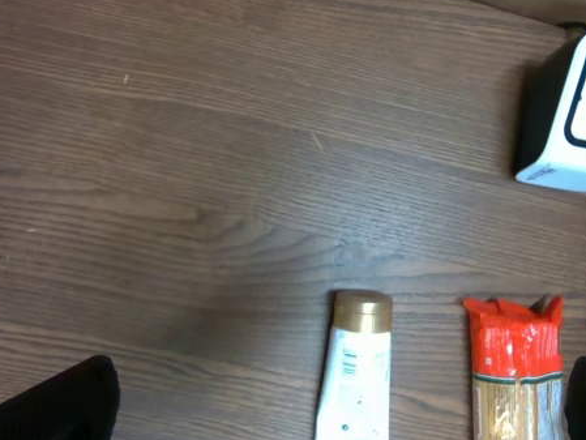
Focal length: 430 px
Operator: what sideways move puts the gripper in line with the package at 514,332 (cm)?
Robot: right: 15 centimeters
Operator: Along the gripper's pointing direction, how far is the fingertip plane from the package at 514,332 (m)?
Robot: 0.22 meters
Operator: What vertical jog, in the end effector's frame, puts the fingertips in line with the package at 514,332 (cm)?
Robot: down: 17 centimeters
